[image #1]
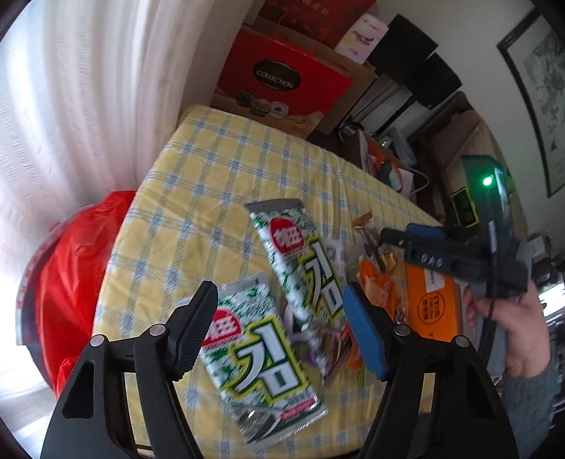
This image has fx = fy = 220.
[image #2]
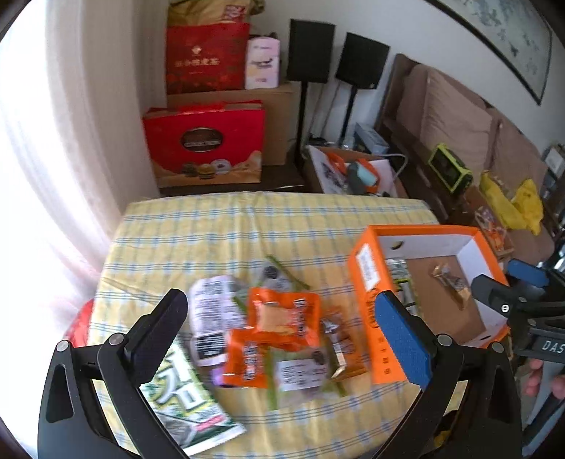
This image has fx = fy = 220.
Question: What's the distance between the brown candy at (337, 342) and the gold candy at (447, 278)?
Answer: Roughly 22.1 cm.

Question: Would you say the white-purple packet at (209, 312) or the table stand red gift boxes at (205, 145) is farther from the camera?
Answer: The table stand red gift boxes.

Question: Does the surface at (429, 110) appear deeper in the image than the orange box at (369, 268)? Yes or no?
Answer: Yes.

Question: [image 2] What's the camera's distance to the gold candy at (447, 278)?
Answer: Roughly 28.1 cm.

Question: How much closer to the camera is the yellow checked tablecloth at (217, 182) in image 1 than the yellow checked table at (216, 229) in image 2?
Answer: 9.3 cm.

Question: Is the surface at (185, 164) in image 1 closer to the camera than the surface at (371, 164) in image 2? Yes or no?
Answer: Yes.

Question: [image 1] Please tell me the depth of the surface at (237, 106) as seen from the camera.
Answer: Roughly 51.1 cm.

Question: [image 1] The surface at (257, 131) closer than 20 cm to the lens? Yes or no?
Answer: No.

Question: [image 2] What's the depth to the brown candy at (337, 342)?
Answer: Roughly 21.0 cm.

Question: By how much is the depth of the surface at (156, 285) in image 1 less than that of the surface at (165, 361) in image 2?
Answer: 2.4 cm.

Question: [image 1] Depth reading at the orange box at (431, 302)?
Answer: Roughly 23.6 cm.

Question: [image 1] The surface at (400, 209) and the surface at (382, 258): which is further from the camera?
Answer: The surface at (400, 209).

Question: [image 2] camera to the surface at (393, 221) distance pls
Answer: Roughly 37.2 cm.

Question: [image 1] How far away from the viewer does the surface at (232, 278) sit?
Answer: Roughly 18.7 cm.

